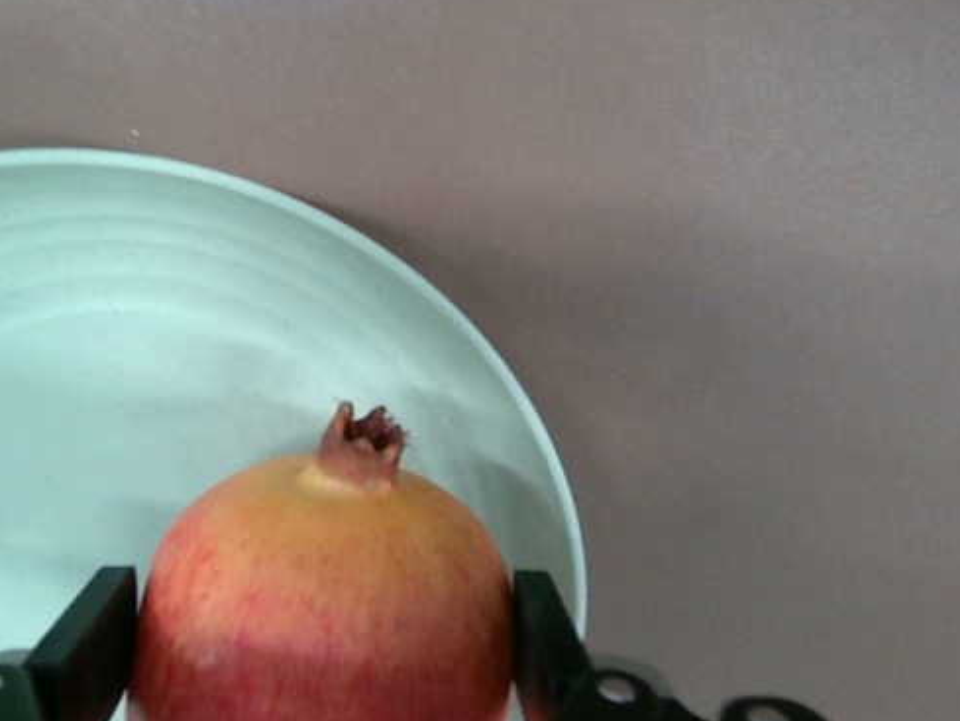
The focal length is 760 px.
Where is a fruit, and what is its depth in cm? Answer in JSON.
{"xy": [324, 647], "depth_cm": 12.0}
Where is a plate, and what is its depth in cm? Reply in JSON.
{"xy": [14, 352], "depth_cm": 18.2}
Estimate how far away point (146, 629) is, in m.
0.14
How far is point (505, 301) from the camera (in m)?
0.19
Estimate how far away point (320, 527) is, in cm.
13.2
